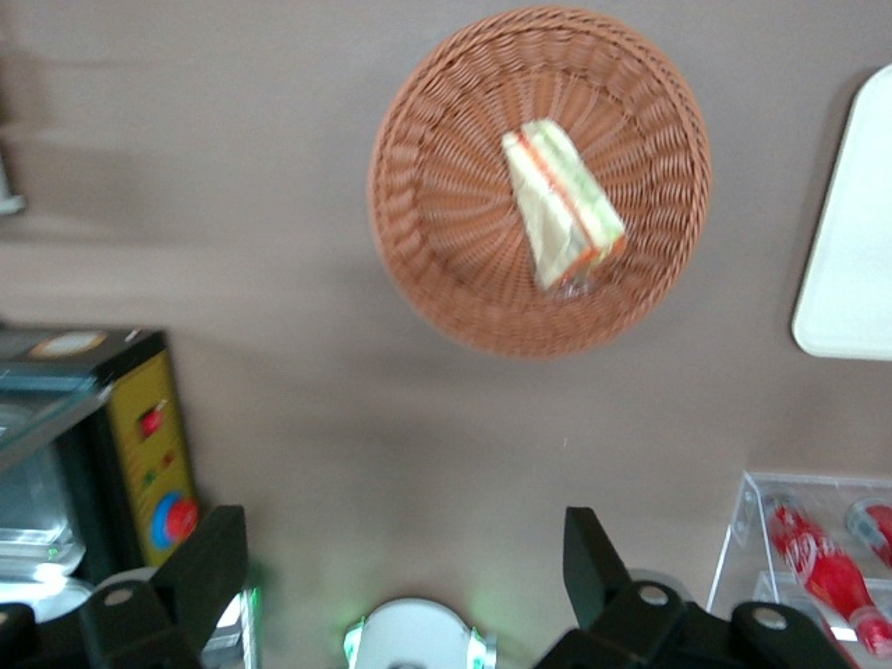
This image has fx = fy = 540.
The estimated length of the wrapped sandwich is 6.4 inches.
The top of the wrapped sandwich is 5.1 inches above the work surface.
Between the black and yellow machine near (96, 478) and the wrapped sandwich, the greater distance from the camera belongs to the black and yellow machine.
